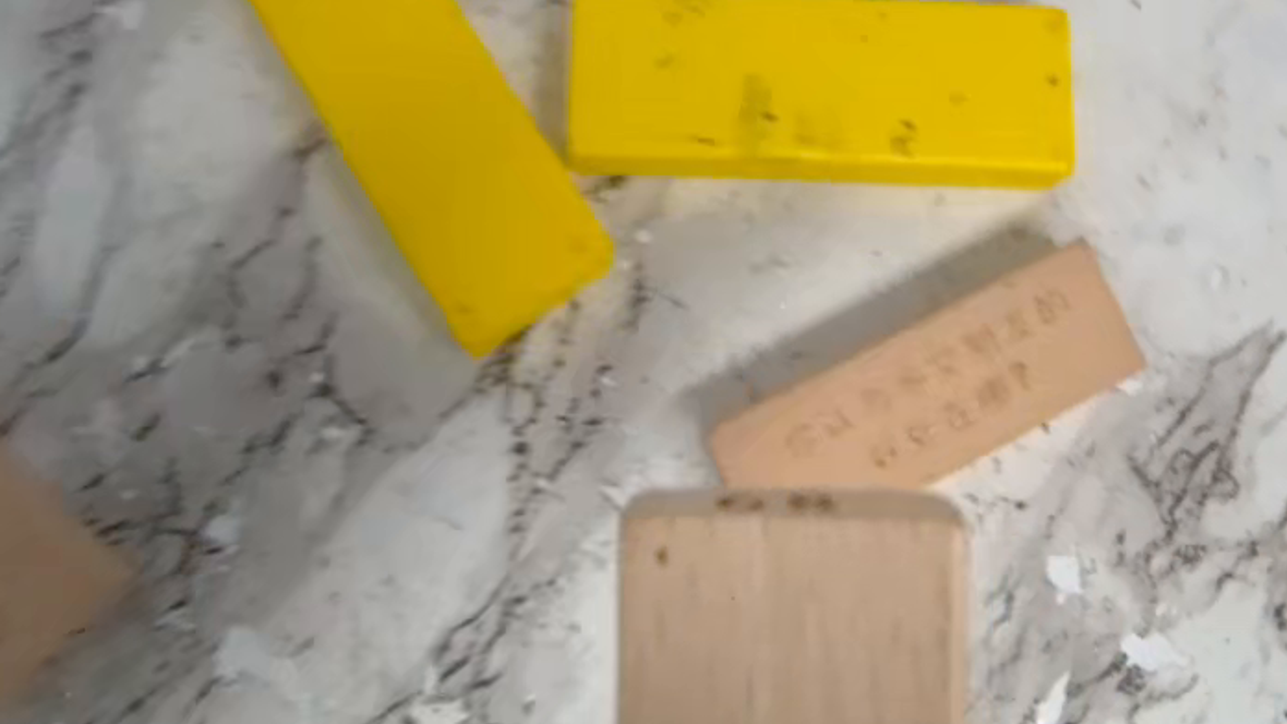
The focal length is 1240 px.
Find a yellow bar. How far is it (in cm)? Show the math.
Location: (503, 239)
Edge pixels: (330, 127), (475, 34)
Apparent span = sqrt((475 - 330)**2 + (127 - 34)**2) = 172 px
True span ~ 2.8 cm
Distance = focal length * true span / apparent span = 1240 * 2.8 / 172 = 20.2 cm
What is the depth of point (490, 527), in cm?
21.5
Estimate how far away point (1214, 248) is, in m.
0.24
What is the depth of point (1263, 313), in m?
0.23
